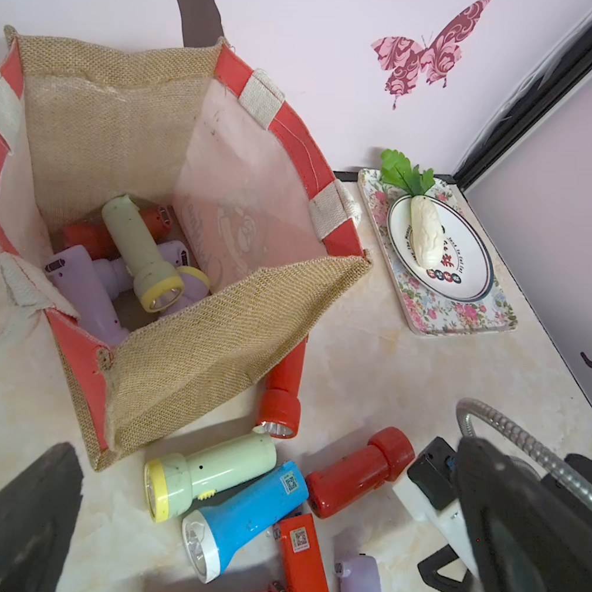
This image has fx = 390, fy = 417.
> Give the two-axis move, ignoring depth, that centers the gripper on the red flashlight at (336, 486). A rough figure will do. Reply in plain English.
Lining up the fingers on the red flashlight at (336, 486) means moving them 71 millimeters to the right and 284 millimeters down.
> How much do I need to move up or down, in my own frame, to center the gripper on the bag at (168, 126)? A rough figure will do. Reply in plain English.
To bring the jaws onto the bag at (168, 126) vertically in the wrist view, the gripper should travel 12 millimeters up.
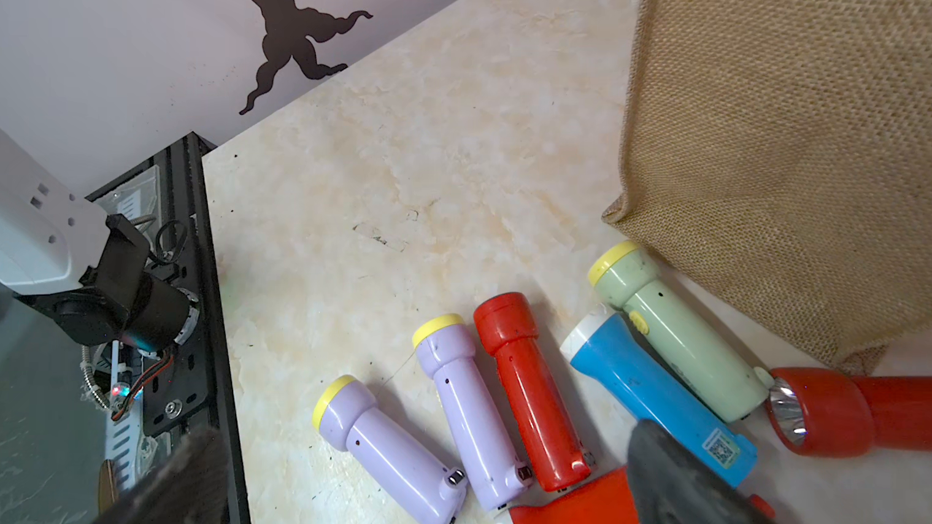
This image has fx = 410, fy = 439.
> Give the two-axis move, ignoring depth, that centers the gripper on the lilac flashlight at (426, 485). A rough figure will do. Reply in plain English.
Lining up the fingers on the lilac flashlight at (426, 485) means moving them 1 millimeter to the left and 184 millimeters down.
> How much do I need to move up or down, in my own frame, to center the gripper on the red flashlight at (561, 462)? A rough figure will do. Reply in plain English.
To bring the jaws onto the red flashlight at (561, 462) vertically in the wrist view, the gripper should travel 158 millimeters down.
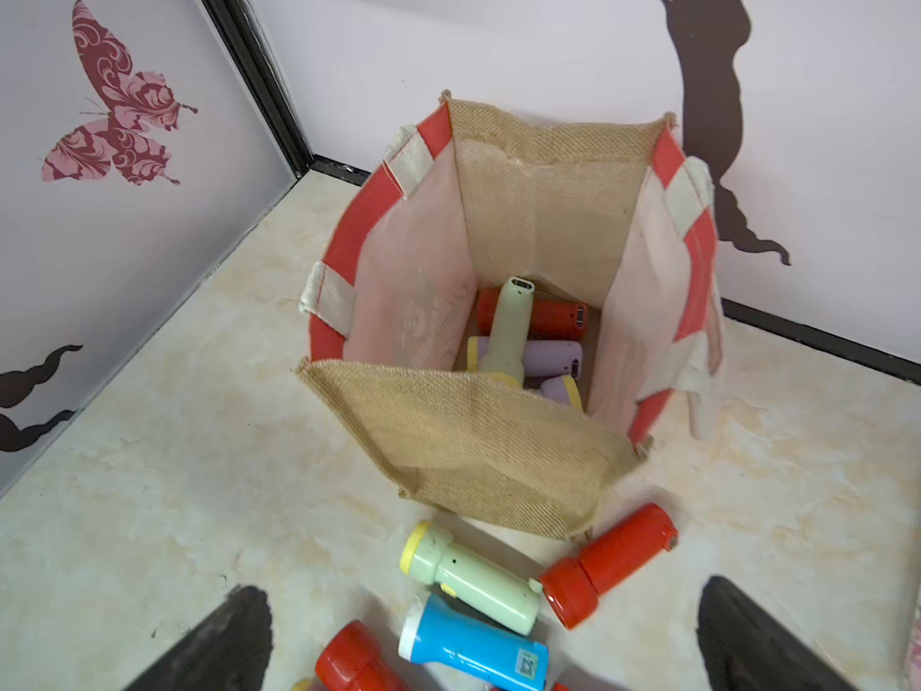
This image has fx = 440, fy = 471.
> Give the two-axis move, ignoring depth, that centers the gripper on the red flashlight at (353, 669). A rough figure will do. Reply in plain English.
Lining up the fingers on the red flashlight at (353, 669) means moving them 103 millimeters to the left and 267 millimeters down.
